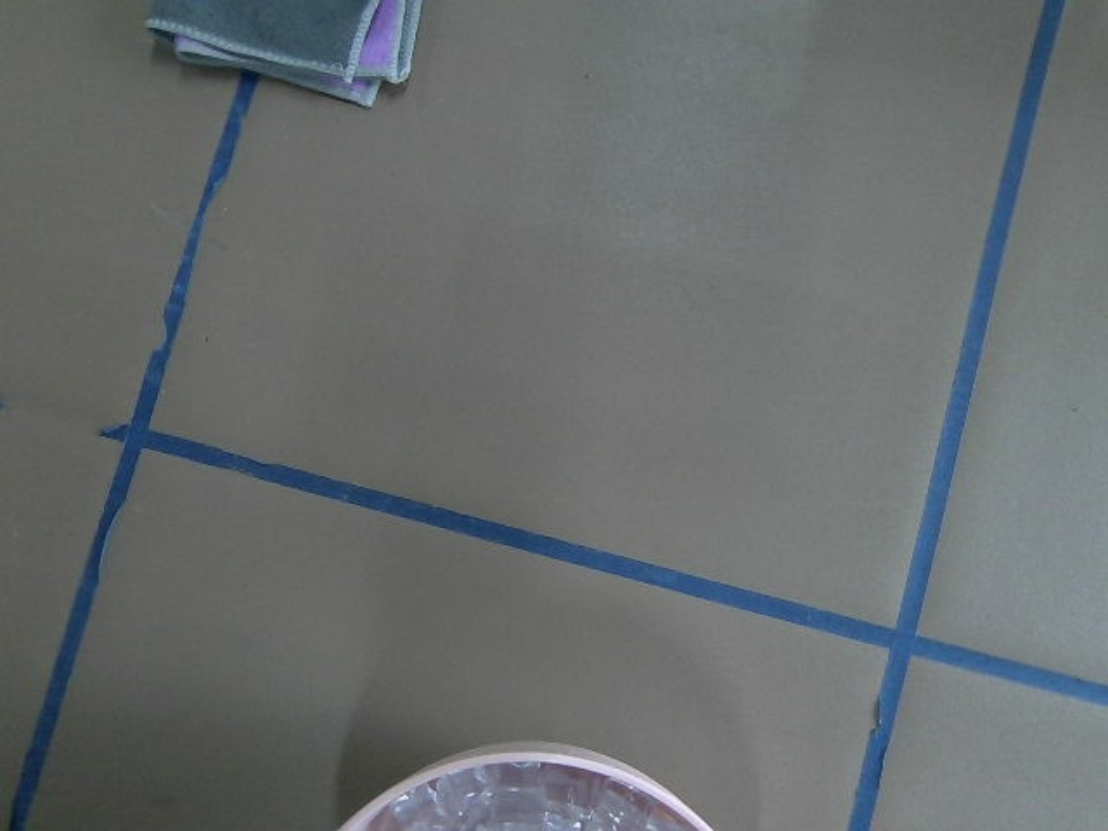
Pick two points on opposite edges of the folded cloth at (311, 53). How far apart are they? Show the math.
Actual size ≈ 12.4 cm
Edges: (175, 53), (412, 53)
Size in the image = 412 - 175 = 237 px
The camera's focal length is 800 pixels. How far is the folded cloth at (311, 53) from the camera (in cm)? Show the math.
Distance from the camera = focal length · actual size / size in the image = 800 · 12.4 / 237 = 41.9 cm
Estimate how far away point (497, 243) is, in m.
0.419
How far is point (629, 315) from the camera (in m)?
0.414
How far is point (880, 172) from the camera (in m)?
0.416
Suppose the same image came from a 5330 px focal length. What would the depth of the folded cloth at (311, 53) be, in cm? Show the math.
Distance from the camera = focal length · actual size / size in the image = 5330 · 12.4 / 237 = 278.9 cm
